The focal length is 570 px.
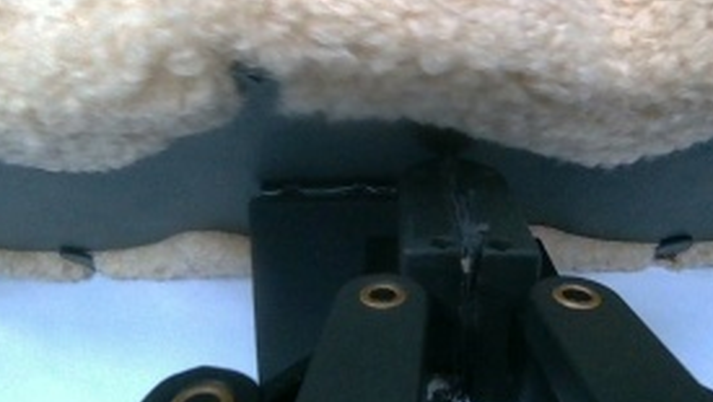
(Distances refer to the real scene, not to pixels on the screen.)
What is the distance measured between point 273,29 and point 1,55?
3.9 centimetres

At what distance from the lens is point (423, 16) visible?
0.068 metres

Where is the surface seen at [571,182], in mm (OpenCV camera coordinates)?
(47, -4, 120)

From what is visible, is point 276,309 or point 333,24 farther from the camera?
point 276,309

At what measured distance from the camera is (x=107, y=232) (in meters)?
0.174

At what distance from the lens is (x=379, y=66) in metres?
0.072

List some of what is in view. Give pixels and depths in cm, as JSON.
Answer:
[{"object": "grey strip", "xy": [102, 193], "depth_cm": 13.6}, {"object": "black block", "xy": [320, 273], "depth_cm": 13.4}]

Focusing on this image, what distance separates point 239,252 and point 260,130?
8.9 cm

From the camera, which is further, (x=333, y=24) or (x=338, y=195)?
(x=338, y=195)

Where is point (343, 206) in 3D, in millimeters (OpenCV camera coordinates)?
(-3, 1, 125)

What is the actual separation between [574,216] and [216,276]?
11.2 centimetres

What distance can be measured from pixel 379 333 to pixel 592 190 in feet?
0.264

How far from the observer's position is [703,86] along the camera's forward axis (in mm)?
74

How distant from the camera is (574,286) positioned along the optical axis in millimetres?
74

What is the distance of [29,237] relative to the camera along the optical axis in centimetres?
17.7

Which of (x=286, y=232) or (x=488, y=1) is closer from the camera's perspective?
(x=488, y=1)

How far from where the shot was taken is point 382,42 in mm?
69

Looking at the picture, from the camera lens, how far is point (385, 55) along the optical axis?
70 millimetres
